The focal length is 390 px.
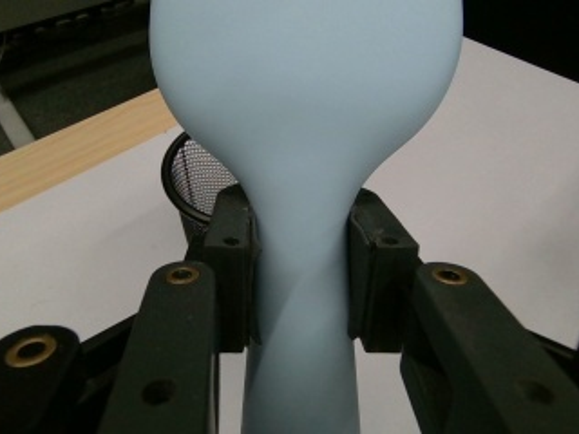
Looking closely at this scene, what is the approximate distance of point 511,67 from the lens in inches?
18.73

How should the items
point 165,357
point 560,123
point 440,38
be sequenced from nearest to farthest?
point 165,357, point 440,38, point 560,123

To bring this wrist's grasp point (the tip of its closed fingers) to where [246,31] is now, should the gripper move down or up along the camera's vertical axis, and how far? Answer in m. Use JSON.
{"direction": "up", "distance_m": 0.036}

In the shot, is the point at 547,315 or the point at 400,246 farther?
the point at 547,315

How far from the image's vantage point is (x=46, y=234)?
29.1 centimetres

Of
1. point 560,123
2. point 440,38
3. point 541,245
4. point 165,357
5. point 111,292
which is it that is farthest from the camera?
point 560,123

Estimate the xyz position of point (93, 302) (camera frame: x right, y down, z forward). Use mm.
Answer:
(-133, 58, 257)

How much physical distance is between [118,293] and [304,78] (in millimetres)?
238

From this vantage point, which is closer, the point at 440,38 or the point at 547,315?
the point at 440,38

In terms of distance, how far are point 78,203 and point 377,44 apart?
1.003 ft

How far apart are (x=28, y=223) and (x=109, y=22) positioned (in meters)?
1.932

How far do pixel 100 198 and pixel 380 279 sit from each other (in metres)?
0.295

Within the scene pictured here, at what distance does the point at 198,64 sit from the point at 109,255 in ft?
0.802

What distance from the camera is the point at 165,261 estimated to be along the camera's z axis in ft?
0.925

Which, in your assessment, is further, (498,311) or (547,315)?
(547,315)

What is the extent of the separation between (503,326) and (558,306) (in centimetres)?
26.5

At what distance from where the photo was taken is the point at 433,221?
319 mm

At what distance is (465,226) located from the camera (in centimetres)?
31.7

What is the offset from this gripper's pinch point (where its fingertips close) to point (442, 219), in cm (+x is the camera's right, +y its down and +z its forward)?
(11.8, 0.0, 20.8)

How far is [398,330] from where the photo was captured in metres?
0.087

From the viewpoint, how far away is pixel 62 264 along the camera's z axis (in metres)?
0.275

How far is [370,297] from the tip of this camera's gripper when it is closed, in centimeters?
3.4

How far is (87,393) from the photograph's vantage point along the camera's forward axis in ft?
0.200

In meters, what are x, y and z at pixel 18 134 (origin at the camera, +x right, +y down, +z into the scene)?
(-0.900, -0.274, 1.252)

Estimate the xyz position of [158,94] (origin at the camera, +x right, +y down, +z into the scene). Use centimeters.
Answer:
(-15.2, -14.1, 44.6)

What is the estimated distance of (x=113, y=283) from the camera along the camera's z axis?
0.268 m

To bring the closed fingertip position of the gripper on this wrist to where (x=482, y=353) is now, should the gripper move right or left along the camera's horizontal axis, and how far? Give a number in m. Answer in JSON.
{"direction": "right", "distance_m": 0.023}
